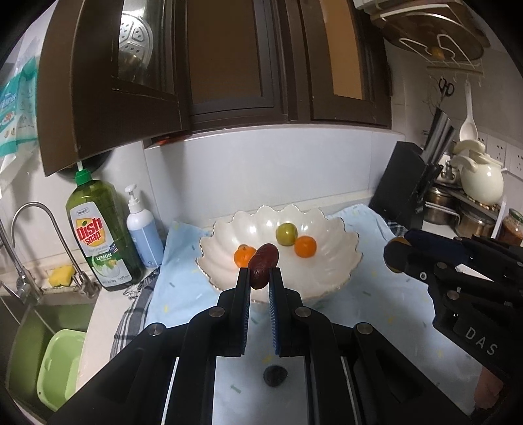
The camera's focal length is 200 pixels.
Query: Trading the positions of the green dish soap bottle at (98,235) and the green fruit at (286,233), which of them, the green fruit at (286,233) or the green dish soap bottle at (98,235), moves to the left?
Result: the green fruit
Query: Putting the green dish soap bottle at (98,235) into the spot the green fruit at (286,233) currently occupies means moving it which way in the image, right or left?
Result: right
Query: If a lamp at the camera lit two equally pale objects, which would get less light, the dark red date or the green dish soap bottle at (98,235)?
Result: the green dish soap bottle
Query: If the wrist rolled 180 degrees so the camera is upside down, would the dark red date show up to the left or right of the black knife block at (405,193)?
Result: right
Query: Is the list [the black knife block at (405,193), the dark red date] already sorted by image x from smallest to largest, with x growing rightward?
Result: no
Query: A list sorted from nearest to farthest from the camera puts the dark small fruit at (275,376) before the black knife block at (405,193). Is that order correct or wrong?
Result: correct
